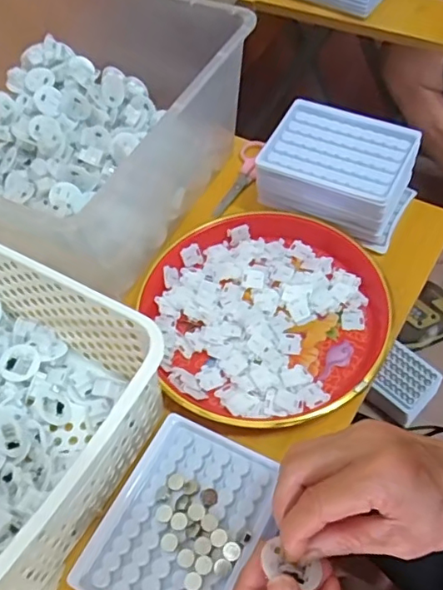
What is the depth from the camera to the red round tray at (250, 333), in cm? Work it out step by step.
Edges: (137, 309), (391, 309)
Real size across the view ≈ 22.9 cm
Size in the image = 391 - 137 = 254 px
Focal length ≈ 550 px
Depth = focal length · real size / size in the image = 550 · 22.9 / 254 = 49.6 cm
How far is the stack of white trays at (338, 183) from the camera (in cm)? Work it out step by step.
Edges: (264, 143), (406, 202)
Real size across the view ≈ 15.1 cm
Size in the image = √((406 - 264)² + (202 - 143)²) = 154 px
Depth = focal length · real size / size in the image = 550 · 15.1 / 154 = 53.9 cm
